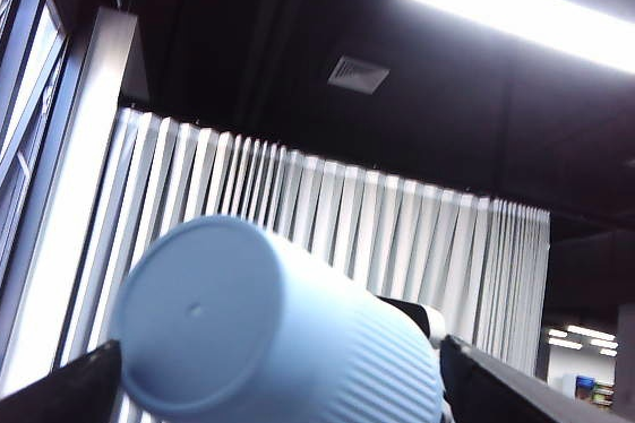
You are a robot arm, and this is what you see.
[INFO] the pale ribbed cup distance from fingertips: 0.015 meters
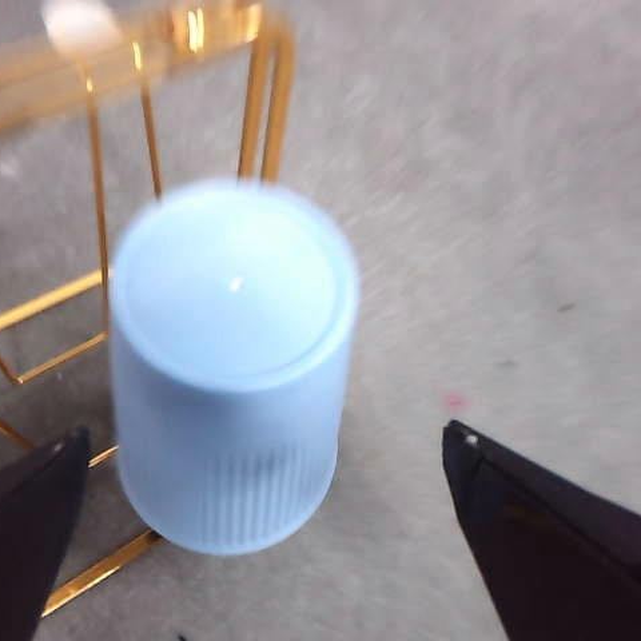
[INFO] the rack seen at (x=99, y=80) distance from fingertips: 0.101 meters
